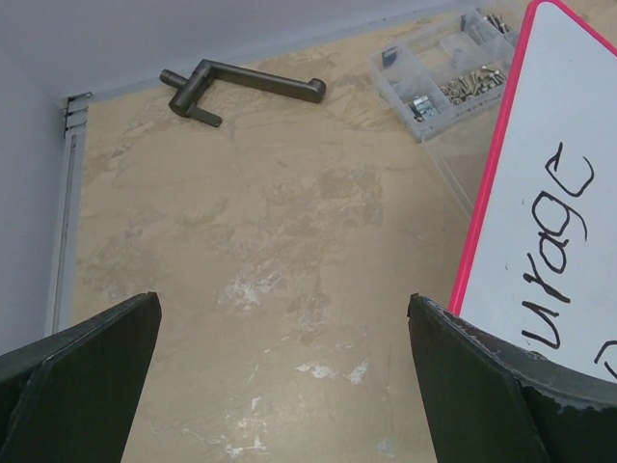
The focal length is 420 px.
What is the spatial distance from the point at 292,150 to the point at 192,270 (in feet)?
0.637

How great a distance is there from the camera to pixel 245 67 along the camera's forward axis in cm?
60.6

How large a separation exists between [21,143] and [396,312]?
1.791ft

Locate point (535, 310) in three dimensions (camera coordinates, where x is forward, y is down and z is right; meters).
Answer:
(0.272, 0.052, 0.149)

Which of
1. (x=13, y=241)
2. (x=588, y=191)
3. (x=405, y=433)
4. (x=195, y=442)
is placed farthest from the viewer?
(x=13, y=241)

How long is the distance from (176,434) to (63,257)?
284mm

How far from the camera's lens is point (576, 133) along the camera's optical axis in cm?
31.9

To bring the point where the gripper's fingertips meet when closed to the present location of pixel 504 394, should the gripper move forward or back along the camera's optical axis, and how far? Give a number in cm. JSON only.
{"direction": "back", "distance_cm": 7.1}

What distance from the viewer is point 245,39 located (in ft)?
1.993

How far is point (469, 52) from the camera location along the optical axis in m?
0.536

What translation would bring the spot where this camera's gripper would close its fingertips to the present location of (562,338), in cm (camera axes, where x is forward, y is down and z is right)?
(12.9, 4.6, 18.0)

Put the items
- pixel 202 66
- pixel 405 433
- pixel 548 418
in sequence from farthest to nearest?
1. pixel 202 66
2. pixel 405 433
3. pixel 548 418

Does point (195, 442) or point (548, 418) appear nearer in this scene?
point (548, 418)

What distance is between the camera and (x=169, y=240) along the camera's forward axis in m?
0.506

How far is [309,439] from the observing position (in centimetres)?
39.3

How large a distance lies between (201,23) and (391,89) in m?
0.285

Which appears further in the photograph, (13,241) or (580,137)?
(13,241)

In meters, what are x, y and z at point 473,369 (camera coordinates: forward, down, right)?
(0.090, 0.030, 0.036)

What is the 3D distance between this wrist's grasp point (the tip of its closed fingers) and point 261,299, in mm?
316

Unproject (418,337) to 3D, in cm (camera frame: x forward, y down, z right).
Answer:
(12.9, 3.3, 3.4)

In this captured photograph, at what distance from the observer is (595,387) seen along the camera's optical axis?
0.256ft

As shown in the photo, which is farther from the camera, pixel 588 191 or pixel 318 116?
pixel 318 116

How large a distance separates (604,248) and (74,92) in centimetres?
72.2

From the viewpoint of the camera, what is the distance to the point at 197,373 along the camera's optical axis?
0.435 meters

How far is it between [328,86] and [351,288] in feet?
0.934

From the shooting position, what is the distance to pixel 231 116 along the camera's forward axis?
57.0 cm

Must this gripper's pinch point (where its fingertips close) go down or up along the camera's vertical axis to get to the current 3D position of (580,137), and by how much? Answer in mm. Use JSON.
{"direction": "up", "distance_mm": 98}
